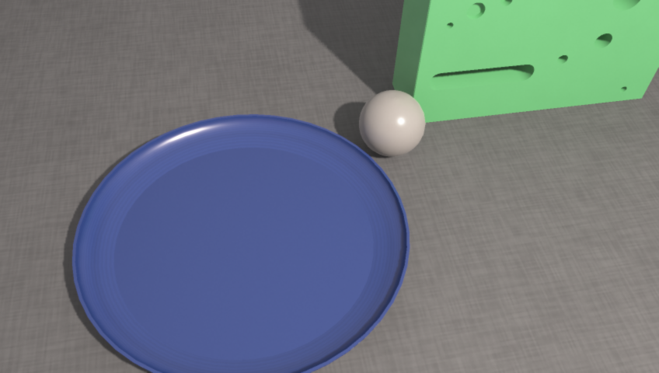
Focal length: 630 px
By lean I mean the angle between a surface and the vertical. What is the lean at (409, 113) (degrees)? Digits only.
54
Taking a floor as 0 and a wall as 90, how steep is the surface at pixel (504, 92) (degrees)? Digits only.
90
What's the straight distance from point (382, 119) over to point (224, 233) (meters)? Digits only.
0.11
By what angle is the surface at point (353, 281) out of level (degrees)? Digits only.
0
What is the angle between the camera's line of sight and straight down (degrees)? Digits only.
40
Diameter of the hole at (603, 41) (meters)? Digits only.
0.01
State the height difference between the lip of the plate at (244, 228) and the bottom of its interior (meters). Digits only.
0.01
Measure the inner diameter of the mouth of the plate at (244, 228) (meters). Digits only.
0.17
